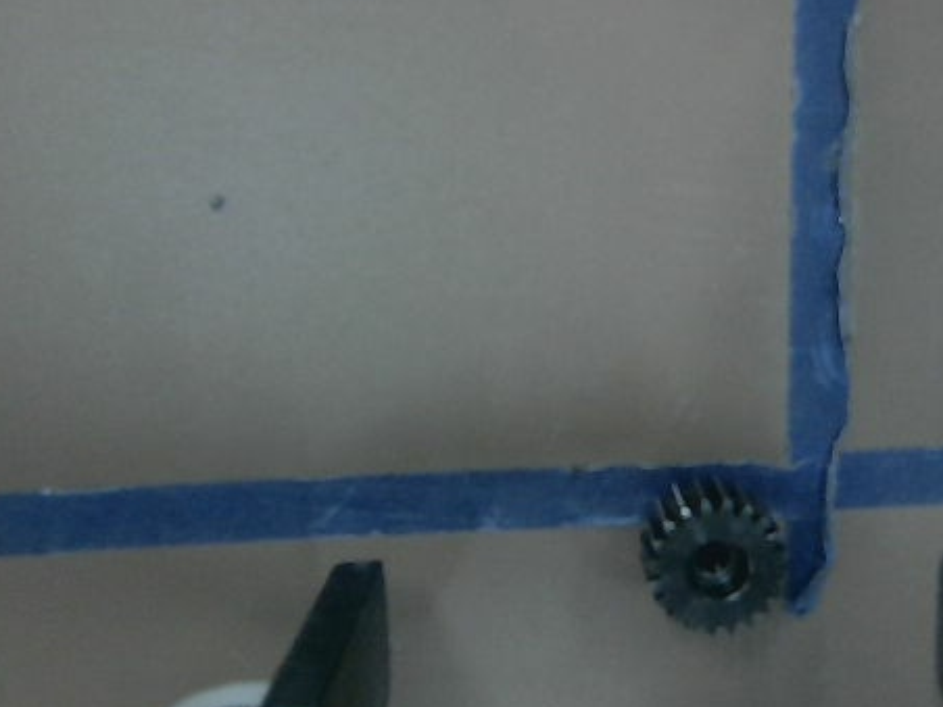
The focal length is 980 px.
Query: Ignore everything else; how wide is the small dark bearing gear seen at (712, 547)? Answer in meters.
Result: 0.025 meters
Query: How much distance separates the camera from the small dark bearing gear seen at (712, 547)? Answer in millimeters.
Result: 164 millimeters
